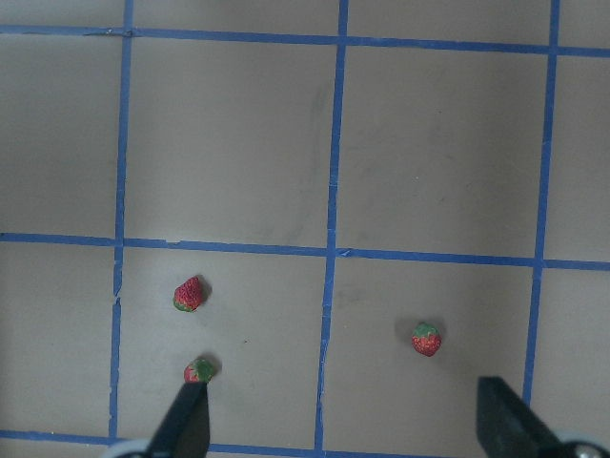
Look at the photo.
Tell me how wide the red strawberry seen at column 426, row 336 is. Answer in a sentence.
Side to side, the width of the red strawberry seen at column 426, row 336 is about 1.2in.
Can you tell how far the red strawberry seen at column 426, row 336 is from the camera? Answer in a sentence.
From the viewpoint of this photo, the red strawberry seen at column 426, row 336 is 18.9in away.
